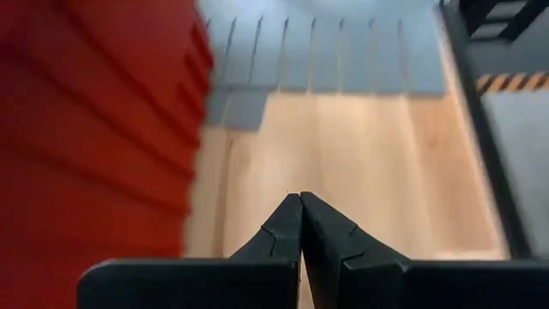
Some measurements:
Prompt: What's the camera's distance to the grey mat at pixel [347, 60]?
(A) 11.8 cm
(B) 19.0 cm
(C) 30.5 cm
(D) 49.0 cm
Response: C

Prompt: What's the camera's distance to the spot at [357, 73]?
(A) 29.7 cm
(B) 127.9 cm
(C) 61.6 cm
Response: A

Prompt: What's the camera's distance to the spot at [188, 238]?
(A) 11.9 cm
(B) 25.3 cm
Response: B

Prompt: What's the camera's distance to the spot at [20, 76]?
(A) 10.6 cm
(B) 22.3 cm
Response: A

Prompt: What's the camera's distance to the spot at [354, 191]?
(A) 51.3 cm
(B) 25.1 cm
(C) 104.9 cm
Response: B

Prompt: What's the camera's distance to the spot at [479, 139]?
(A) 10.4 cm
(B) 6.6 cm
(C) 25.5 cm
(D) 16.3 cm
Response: C

